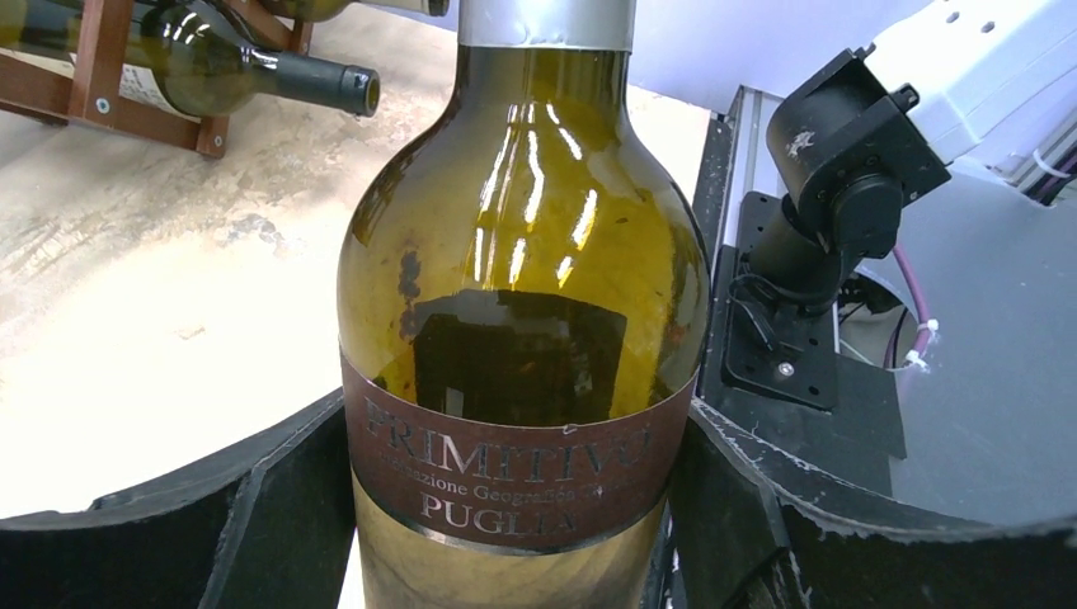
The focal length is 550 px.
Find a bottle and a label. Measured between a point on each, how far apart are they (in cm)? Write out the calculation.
Bottle: at (525, 286), depth: about 8.4 cm
Label: at (503, 489), depth: about 9.1 cm
Offset in the image plane: about 3.4 cm
Depth offset = 9.1 - 8.4 = 0.7 cm
Distance = sqrt(offset in the image plane^2 + depth offset^2) = sqrt(3.4^2 + 0.7^2) = 3.5 cm
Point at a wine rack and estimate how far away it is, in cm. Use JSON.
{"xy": [53, 98], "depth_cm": 26.8}
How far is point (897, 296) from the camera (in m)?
0.40
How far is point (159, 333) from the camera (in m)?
0.30
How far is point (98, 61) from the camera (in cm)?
27.8
